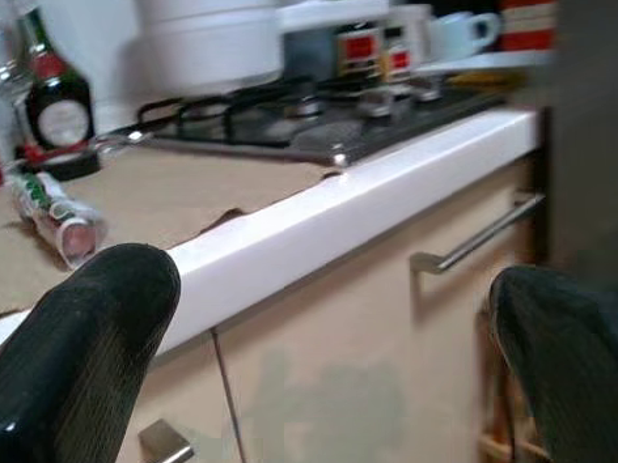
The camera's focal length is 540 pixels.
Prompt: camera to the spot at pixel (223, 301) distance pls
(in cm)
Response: 30.0 cm.

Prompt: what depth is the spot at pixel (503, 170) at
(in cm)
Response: Somewhere near 50.9 cm.

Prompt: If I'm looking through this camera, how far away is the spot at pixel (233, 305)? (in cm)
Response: It's about 30.3 cm away.

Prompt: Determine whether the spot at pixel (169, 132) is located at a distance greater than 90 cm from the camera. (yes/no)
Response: no

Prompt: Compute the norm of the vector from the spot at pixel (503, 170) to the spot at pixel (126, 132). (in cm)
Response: Estimated: 46.5 cm.

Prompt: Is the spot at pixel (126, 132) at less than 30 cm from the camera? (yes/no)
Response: no

